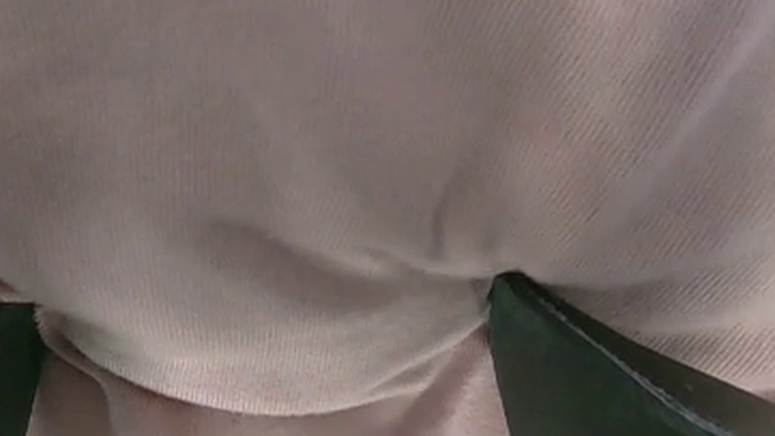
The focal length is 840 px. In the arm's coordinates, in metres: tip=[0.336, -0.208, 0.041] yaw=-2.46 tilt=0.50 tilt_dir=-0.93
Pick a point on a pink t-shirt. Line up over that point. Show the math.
Pink t-shirt: at (211, 11)
Going straight down, the gripper lands at: (266, 301)
Error right in the image ≈ -0.008 m
Error up in the image ≈ 0.054 m
Image right, in the arm's axes = (cos(yaw), sin(yaw)) = (cos(-2.46), sin(-2.46)) = (-0.777, -0.630)
Image up, in the arm's axes = (-sin(yaw), cos(yaw)) = (0.630, -0.777)
Move = error right × image right + error up × image up = -0.008 × (-0.777, -0.630) + 0.054 × (0.630, -0.777) = (0.040, -0.037) m
Target = tip + move = (0.336, -0.208) + (0.040, -0.037) = (0.376, -0.245) m
Distance to move = √(0.040² + (-0.037)²) = 0.054 m
Lined up before moving (within 0.02 m)? 0.054 ≥ 0.02, so no
